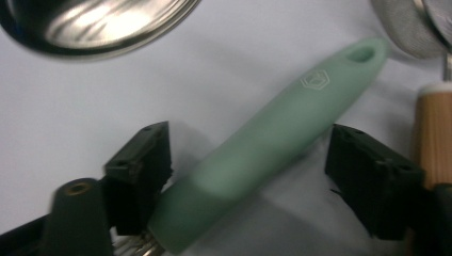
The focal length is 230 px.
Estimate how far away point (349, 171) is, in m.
0.076
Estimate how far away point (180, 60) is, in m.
0.128
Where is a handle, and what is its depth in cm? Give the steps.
Location: (275, 136)
Edges: (252, 118), (288, 160)
Size in the image = sqrt((288 - 252)^2 + (160 - 118)^2) = 55 px
True size ≈ 2.3 cm
Distance from the camera = focal length * true size / size in the image = 230 * 2.3 / 55 = 9.6 cm
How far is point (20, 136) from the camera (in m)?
0.122
